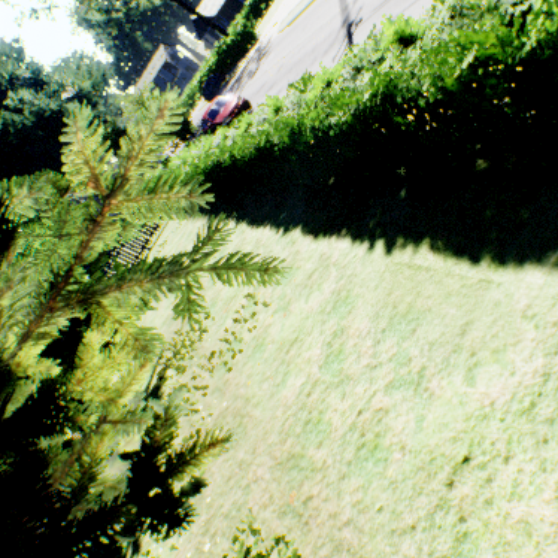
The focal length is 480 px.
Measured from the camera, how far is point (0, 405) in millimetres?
3155

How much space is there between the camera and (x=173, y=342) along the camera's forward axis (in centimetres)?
1400

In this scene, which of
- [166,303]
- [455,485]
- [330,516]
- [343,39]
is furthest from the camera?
[166,303]

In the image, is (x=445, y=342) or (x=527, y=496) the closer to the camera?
(x=527, y=496)

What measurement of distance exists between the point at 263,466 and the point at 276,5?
51.2m

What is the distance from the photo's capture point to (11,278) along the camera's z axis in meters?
3.01

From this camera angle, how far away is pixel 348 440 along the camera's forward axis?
212 inches

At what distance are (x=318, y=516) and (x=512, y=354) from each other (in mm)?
2749

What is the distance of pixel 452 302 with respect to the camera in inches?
193

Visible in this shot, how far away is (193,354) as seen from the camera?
39.1 feet

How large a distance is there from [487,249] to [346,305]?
2449mm

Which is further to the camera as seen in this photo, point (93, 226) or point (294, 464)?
point (294, 464)

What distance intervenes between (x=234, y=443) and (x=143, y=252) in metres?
24.8

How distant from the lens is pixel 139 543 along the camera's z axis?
9.09 m

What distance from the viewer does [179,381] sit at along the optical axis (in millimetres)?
11575

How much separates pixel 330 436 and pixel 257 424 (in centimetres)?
197

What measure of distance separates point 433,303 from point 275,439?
9.92 feet

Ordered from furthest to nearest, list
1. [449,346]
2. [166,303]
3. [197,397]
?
[166,303], [197,397], [449,346]

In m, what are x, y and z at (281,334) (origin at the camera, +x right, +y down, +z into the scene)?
(0.10, 0.92, 8.22)

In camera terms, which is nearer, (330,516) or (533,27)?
(533,27)

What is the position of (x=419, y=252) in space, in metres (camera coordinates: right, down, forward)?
(1.80, -0.33, 5.83)

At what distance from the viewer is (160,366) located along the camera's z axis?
13930mm

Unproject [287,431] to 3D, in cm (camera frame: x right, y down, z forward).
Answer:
(16, 201, 660)
